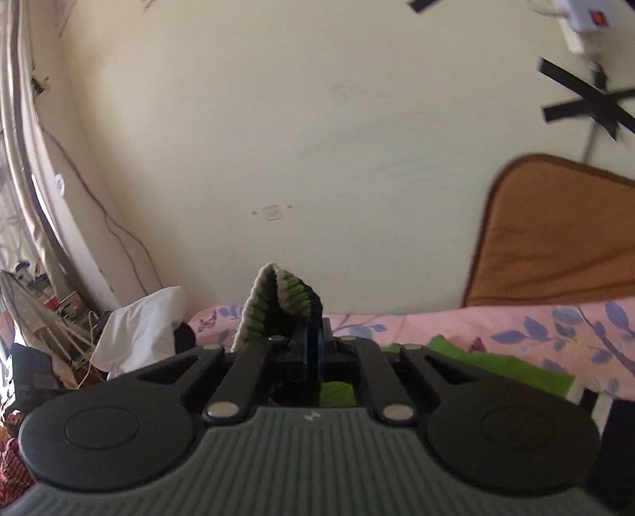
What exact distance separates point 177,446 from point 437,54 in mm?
300

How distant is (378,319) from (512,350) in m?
0.20

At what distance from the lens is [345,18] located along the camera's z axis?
0.708 feet

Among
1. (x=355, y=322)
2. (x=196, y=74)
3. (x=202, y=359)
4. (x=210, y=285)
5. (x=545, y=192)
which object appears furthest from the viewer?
(x=210, y=285)

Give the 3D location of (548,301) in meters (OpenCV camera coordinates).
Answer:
(0.264, 0.048, 0.251)

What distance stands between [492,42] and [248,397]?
29.4 centimetres

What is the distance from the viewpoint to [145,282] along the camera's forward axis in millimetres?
739

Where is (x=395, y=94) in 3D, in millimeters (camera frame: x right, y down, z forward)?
(80, -155, 243)

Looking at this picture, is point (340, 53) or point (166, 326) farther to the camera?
point (166, 326)

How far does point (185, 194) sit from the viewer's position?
0.49 metres

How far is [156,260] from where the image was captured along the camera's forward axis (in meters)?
0.72

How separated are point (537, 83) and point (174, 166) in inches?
20.98

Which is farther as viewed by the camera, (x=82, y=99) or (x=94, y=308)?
(x=94, y=308)

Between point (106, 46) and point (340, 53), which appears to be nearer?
point (340, 53)

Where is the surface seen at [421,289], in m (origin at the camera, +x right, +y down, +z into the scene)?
(0.138, 0.040, 0.355)

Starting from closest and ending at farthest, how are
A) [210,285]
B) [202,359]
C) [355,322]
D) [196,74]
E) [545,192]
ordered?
1. [202,359]
2. [545,192]
3. [196,74]
4. [355,322]
5. [210,285]

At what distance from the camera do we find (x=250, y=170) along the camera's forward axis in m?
0.39

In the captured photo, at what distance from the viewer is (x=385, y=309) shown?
0.41m

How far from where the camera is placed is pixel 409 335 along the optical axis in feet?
1.34

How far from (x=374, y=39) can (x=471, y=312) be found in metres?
0.33

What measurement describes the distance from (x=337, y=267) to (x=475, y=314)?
19.7 centimetres

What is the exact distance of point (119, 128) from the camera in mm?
486

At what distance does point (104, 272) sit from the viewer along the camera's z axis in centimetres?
64.5
